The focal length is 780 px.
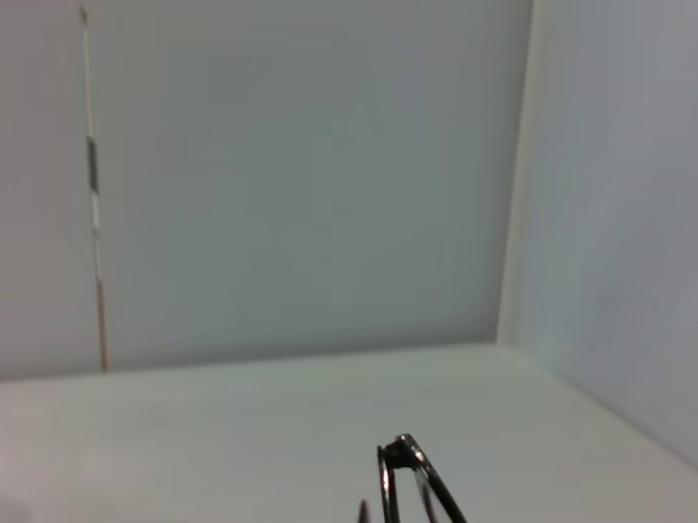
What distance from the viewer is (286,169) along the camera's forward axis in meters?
0.73

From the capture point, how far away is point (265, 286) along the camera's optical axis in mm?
757

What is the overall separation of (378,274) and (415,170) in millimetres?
111

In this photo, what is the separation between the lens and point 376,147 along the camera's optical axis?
0.76 m

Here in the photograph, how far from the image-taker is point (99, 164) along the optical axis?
0.68m

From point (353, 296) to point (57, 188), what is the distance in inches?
11.69

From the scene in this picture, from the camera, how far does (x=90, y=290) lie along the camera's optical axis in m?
0.71

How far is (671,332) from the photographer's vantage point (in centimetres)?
62.2

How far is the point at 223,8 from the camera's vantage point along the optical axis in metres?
0.67

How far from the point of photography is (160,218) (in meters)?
0.70

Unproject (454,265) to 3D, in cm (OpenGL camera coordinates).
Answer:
(11.1, -0.4, -82.7)

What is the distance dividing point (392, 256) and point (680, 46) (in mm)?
323

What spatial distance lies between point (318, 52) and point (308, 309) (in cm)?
24.5

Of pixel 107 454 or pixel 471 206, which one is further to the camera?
pixel 471 206

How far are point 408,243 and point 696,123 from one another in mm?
298

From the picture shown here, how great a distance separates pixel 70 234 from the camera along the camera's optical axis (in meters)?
0.68

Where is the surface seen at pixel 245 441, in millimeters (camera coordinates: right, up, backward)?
(-80, -141, -608)

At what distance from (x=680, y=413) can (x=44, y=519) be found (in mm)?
471

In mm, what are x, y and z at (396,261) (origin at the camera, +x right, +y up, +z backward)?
(48, 0, -801)
